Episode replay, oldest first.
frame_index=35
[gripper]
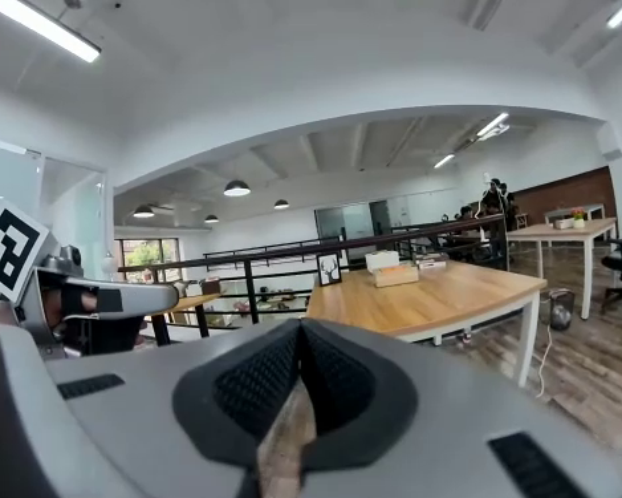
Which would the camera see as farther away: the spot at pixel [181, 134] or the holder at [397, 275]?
The spot at pixel [181, 134].
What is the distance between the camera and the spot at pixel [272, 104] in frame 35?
Approx. 176 cm.
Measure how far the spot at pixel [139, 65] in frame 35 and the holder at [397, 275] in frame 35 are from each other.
Approx. 385 cm.
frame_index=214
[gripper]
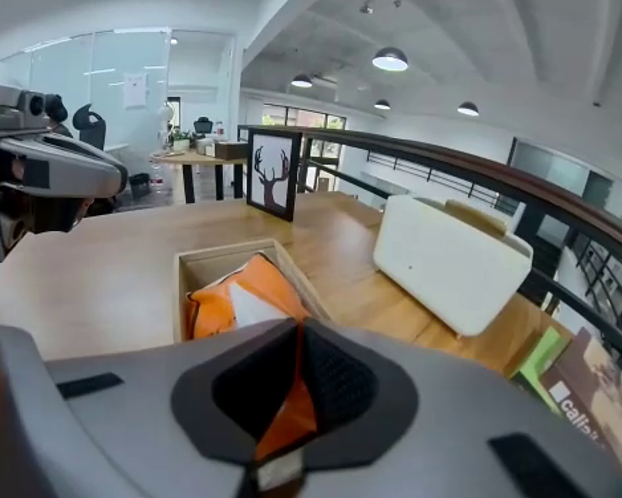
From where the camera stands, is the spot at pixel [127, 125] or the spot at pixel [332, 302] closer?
The spot at pixel [332, 302].
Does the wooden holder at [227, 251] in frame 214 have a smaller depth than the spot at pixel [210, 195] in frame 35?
Yes.
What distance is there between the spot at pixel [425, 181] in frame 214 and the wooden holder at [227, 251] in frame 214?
Approx. 733 cm.
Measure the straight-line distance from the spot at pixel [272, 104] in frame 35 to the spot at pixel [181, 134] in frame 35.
Approx. 124 cm.
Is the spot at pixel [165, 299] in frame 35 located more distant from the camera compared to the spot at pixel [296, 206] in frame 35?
No.
